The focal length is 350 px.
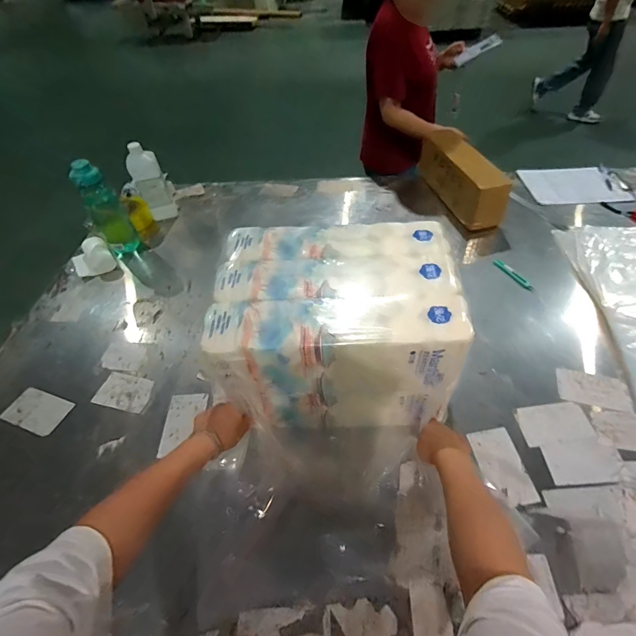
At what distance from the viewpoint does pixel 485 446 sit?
0.615m

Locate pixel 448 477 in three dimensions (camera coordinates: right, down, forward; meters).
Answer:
(0.161, 0.195, 0.417)

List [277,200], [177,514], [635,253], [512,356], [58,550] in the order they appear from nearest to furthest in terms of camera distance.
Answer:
[58,550] < [177,514] < [512,356] < [635,253] < [277,200]

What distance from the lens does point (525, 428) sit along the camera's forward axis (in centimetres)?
62.5

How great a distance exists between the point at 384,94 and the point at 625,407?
1.218 metres

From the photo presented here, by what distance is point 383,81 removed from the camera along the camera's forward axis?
4.143 ft

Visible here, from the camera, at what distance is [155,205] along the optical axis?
1.168m

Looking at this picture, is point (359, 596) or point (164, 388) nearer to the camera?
point (359, 596)

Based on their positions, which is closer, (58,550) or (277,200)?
(58,550)

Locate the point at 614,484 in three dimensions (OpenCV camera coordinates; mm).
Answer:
(495, 278, 549)

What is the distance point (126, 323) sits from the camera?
2.902 ft

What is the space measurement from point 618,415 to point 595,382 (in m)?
0.073

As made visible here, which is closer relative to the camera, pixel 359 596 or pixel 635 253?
pixel 359 596

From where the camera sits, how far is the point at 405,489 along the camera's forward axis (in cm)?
57.6

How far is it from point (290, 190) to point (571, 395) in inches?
40.95

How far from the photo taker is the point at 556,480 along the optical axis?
0.562m

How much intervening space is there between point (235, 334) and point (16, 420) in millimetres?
562

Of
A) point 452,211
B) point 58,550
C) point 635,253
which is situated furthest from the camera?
point 452,211

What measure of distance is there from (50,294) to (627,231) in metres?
1.560

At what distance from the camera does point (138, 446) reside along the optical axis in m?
0.683

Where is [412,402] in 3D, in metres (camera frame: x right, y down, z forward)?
(0.162, 0.145, 0.588)

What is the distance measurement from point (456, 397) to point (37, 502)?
0.787 meters

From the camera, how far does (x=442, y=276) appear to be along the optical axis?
536mm
